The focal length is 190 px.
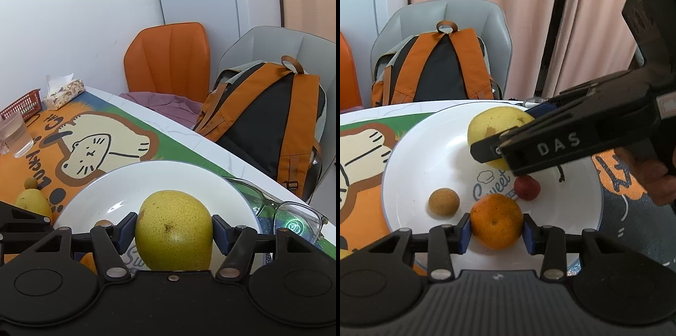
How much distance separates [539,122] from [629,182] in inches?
8.49

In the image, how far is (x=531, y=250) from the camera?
11.0 centimetres

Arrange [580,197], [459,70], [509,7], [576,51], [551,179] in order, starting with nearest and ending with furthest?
1. [580,197]
2. [551,179]
3. [459,70]
4. [509,7]
5. [576,51]

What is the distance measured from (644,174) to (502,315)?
0.130 metres

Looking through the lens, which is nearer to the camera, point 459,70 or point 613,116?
point 613,116

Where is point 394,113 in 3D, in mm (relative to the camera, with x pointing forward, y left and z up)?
(262, 181, 89)

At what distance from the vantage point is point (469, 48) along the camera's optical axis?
1.455 ft

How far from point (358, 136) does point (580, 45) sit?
1517 mm

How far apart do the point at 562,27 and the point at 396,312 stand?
153.7 centimetres

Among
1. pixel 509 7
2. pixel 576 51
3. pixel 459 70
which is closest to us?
pixel 459 70

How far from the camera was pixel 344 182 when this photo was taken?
0.175 metres

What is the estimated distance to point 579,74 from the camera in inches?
55.21

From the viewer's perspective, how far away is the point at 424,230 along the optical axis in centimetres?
14.6

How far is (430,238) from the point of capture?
0.299 feet

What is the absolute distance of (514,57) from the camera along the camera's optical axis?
123.8 centimetres

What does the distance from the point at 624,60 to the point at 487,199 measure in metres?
1.906

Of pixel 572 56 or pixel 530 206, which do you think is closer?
pixel 530 206

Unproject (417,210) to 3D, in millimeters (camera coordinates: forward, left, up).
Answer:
(156, 81, -38)

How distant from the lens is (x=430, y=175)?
18.6 cm

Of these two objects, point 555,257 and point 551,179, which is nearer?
point 555,257

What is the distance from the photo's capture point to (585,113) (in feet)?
0.260

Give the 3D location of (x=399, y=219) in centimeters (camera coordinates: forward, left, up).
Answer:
(13.2, 8.6, -4.1)

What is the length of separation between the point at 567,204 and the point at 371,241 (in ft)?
0.658
